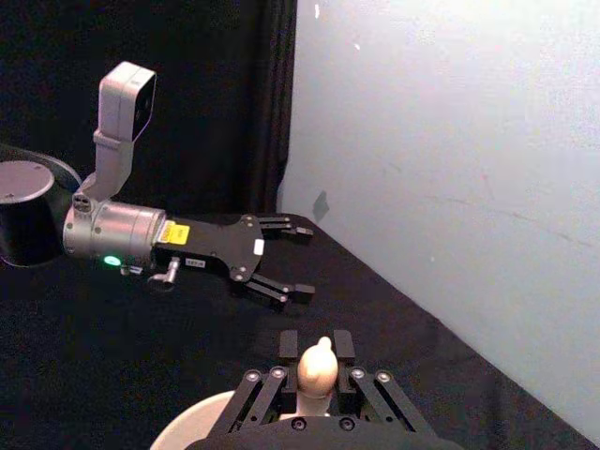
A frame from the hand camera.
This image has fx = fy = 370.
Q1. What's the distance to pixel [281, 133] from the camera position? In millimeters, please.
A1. 944 mm or so.

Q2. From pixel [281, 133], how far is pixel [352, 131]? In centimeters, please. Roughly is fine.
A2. Close to 29 cm.

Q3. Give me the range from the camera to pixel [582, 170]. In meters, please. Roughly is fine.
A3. Maybe 0.35 m.

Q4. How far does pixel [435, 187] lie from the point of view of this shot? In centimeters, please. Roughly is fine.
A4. The camera is 52 cm from pixel [435, 187].

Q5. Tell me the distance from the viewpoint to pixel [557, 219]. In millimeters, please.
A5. That's 377 mm.

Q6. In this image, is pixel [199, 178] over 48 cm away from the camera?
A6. Yes.

